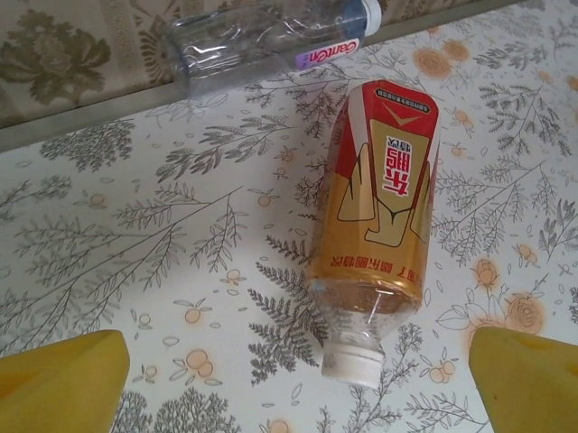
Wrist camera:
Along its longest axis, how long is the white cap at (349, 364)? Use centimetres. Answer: 2.9
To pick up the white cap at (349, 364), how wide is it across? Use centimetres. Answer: 1.7
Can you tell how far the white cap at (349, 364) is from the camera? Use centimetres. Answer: 17.0
